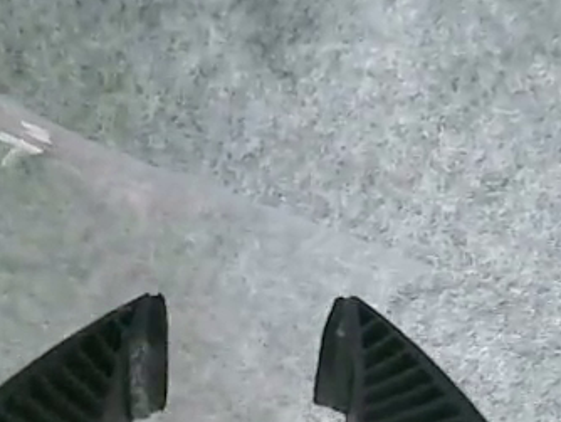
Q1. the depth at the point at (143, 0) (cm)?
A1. 14.2 centimeters

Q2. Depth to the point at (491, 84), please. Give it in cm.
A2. 15.6 centimeters

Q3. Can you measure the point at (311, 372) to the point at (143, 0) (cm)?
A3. 10.7 centimeters

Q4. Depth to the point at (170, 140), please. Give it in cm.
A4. 16.0 centimeters

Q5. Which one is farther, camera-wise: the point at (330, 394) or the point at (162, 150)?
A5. The point at (162, 150)

